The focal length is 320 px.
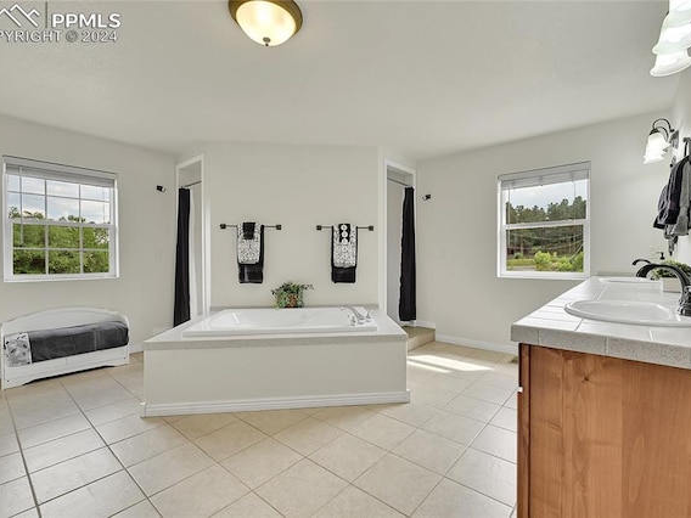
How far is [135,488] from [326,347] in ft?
4.32

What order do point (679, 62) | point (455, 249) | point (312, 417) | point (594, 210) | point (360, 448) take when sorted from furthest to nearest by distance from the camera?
point (455, 249)
point (594, 210)
point (312, 417)
point (360, 448)
point (679, 62)

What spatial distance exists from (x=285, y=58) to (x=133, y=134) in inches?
90.4

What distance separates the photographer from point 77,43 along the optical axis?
199 centimetres

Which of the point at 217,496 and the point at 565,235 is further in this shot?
the point at 565,235

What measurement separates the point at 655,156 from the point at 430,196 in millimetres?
2248

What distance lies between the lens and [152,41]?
1965mm

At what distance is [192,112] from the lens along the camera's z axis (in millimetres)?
2924

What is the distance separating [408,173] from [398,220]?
72 centimetres

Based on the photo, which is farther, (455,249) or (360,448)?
(455,249)

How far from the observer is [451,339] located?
409cm

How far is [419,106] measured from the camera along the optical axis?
2.73 metres

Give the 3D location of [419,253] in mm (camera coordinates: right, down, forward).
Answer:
(1030, -76, 4392)

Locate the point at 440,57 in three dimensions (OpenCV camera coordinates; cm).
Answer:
(62, -131, 205)

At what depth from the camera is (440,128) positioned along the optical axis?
3.20 m

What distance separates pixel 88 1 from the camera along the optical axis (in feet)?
5.51

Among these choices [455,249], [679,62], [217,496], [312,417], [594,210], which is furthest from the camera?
[455,249]

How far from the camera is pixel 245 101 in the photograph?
2698 millimetres

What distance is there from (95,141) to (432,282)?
427 centimetres

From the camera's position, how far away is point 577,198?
3272 mm

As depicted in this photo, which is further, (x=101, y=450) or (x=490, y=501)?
(x=101, y=450)

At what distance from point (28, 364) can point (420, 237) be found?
4294 mm

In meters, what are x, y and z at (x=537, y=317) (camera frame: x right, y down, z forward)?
(0.63, 0.19, 1.02)
